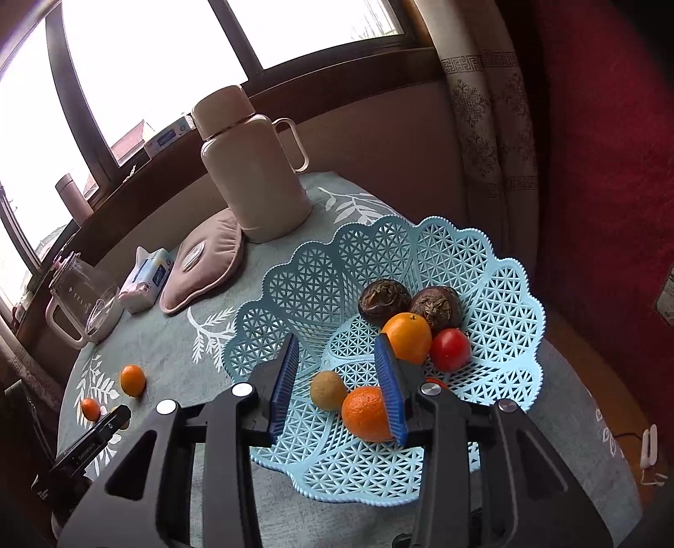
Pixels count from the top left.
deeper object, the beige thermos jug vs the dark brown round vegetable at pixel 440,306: The beige thermos jug
